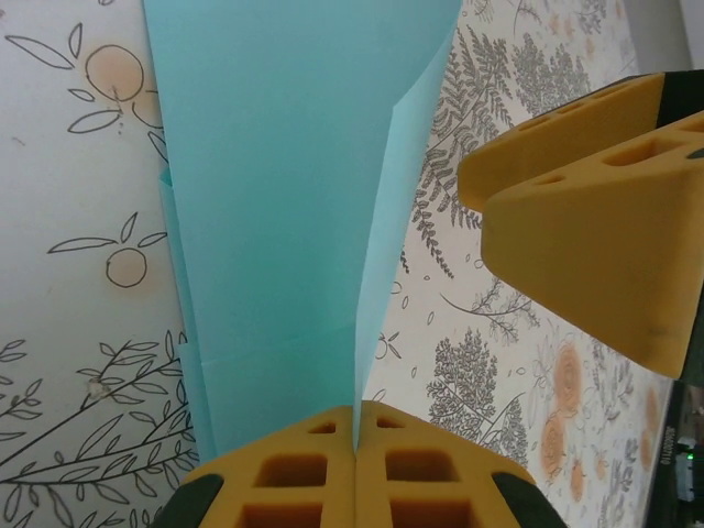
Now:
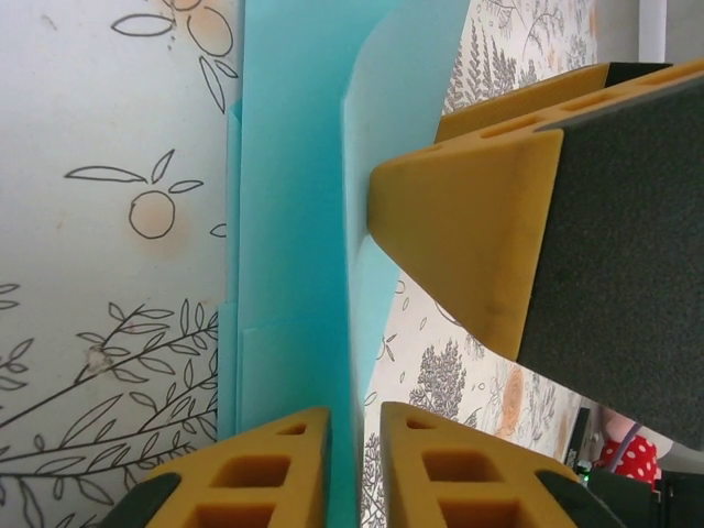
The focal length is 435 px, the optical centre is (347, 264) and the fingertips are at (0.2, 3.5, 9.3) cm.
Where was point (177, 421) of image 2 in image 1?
[176, 432]
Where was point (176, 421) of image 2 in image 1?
[175, 432]
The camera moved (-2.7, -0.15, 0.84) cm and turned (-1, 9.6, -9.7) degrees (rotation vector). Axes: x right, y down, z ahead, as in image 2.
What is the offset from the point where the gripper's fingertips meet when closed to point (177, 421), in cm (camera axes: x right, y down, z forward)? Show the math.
Match in image 1: (176, 432)
Lens distortion: small
Without the rotation = (176, 432) rotated by (1, -9.6, 9.7) degrees = (58, 398)
Shift in x = 58 − 177 = -119 px
Pixels from centre = 58 − 347 = -289 px
Depth = (focal length × move right − pixels from centre × move ahead) / shift = (435 × (-2.7) − (-289) × 0.84) / (-119) = (-1174.5 − (-242.76)) / (-119) = -931.74 / (-119) = 7.8 cm
Right of the camera = (x − centre x) × depth / focal length = (177 − 347) × 7.8 / 435 = -3.0 cm
Down from the camera = (y − centre y) × depth / focal length = (421 − 264) × 7.8 / 435 = 2.8 cm
From the fingertips = (right, down, depth) − fingertips = (-3.0, 2.8, 7.8) − (0.2, 3.5, 9.3) = (-3.2, -0.7, -1.5) cm
If I closed now, would that point be between the fingertips? maybe
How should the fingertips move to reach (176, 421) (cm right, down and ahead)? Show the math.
Match in image 1: (175, 432)
Lens distortion: small
Without the rotation = (175, 432) rotated by (1, -9.6, 9.7) degrees = (57, 398)
Shift in x = 57 − 176 = -119 px
Pixels from centre = 57 − 347 = -290 px
Depth = (focal length × move right − pixels from centre × move ahead) / shift = (435 × (-2.7) − (-290) × 0.84) / (-119) = (-1174.5 − (-243.6)) / (-119) = -930.9 / (-119) = 7.8 cm
Right of the camera = (x − centre x) × depth / focal length = (176 − 347) × 7.8 / 435 = -3.1 cm
Down from the camera = (y − centre y) × depth / focal length = (421 − 264) × 7.8 / 435 = 2.8 cm
From the fingertips = (right, down, depth) − fingertips = (-3.1, 2.8, 7.8) − (0.2, 3.5, 9.3) = (-3.3, -0.7, -1.5) cm
If I closed now, would that point be between the fingertips? maybe
